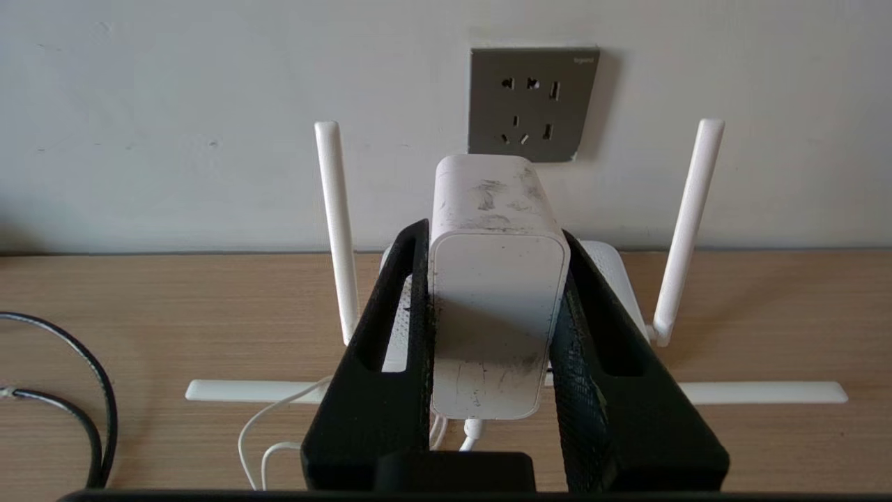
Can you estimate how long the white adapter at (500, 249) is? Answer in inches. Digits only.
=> 2.7
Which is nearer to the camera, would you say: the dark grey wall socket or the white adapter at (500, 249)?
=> white adapter
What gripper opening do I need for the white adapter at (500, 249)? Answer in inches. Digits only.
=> 1.1
